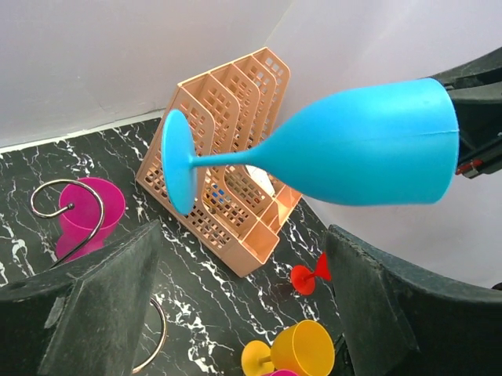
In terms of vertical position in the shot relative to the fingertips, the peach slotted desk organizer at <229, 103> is further up.
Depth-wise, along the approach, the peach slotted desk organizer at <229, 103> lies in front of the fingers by 39 centimeters.
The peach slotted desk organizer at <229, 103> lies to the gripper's left.
